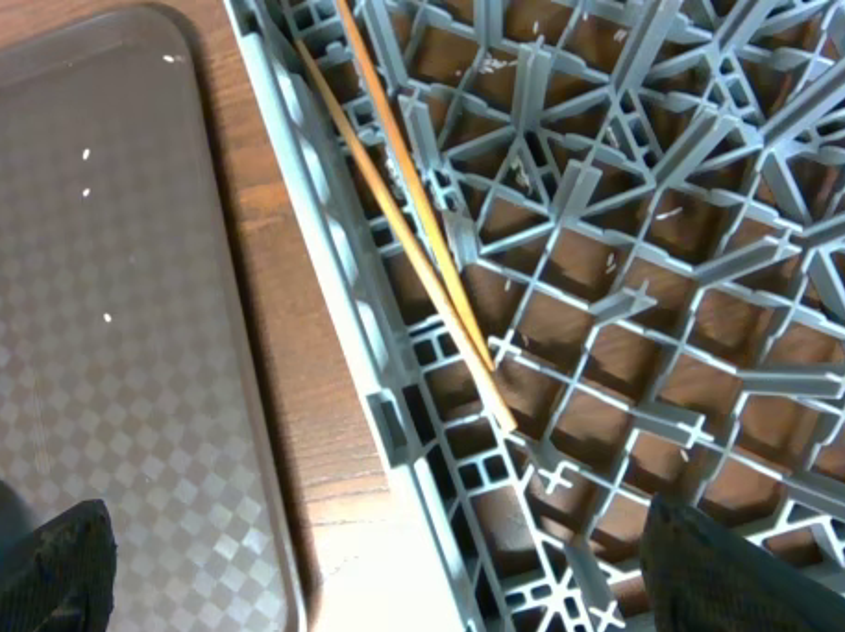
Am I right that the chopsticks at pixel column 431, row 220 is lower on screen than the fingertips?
No
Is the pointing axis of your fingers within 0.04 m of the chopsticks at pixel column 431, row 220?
Yes
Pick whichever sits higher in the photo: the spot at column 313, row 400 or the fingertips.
The spot at column 313, row 400
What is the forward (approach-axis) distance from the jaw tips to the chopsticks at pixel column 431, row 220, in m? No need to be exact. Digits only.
0.23
